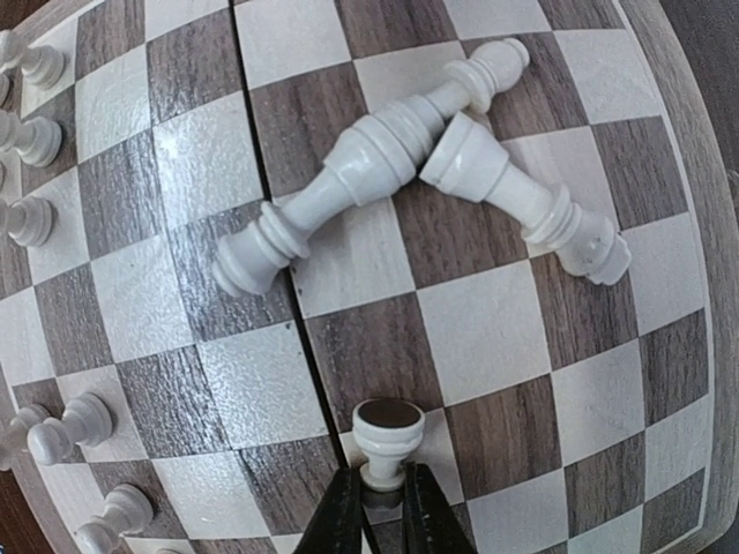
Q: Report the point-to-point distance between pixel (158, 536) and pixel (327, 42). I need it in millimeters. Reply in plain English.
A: The vector from pixel (158, 536) to pixel (327, 42) has a length of 160 millimeters.
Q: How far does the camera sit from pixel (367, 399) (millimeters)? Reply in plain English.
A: The distance from the camera to pixel (367, 399) is 93 millimeters.
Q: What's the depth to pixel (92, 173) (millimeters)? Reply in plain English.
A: The depth of pixel (92, 173) is 92 millimeters.
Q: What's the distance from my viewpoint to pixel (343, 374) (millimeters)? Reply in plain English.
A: Pixel (343, 374) appears at a camera distance of 93 millimeters.
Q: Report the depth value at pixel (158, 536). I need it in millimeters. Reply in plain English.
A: The z-distance from the camera to pixel (158, 536) is 96 millimeters.
